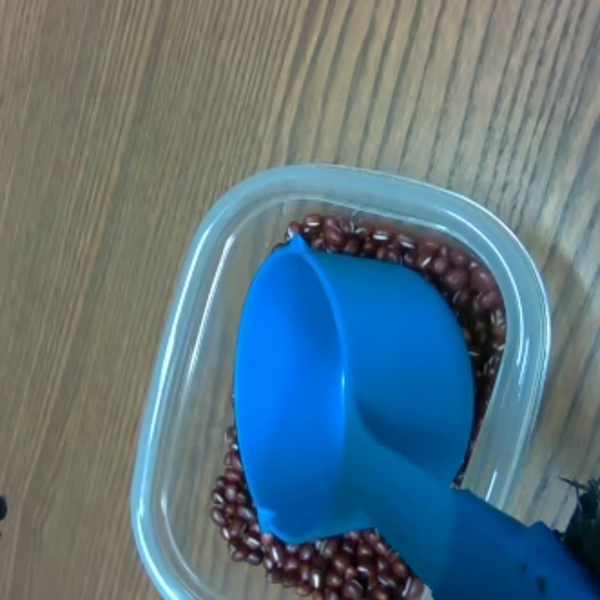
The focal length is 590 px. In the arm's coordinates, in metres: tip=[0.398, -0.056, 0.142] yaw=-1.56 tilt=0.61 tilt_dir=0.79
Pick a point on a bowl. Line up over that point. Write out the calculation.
Bowl: at (214, 590)
Going straight down, the gripper lands at: (457, 393)
Gap right in the picture ≈ -0.070 m
Gap up in the picture ≈ -0.065 m
Picture right, in the arm's axes = (cos(yaw), sin(yaw)) = (cos(-1.56), sin(-1.56)) = (0.011, -1.000)
Picture up, in the arm's axes = (-sin(yaw), cos(yaw)) = (1.000, 0.011)
Move = gap right × picture right + gap up × picture up = -0.070 × (0.011, -1.000) + (-0.065) × (1.000, 0.011) = (-0.066, 0.069) m
Goal = tip + move = (0.398, -0.056) + (-0.066, 0.069) = (0.332, 0.013) m
Length of the move = √((-0.066)² + 0.069²) = 0.095 m
Lined up before the move (within 0.02 m)? 0.095 ≥ 0.02, so no
